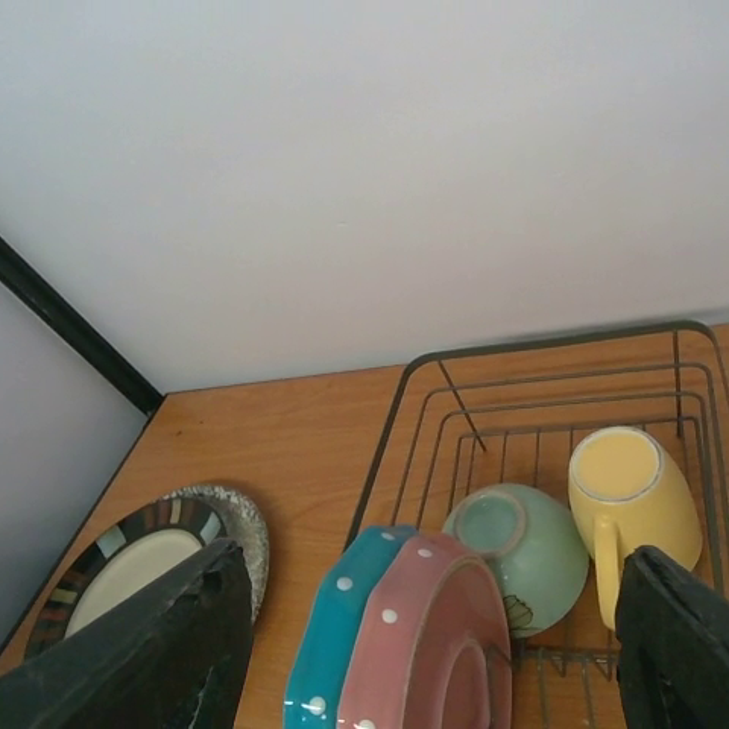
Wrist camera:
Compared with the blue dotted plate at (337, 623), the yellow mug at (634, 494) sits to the right in the photo.
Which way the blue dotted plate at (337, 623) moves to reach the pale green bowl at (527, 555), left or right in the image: right.
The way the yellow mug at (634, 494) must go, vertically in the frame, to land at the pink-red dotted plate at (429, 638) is down.
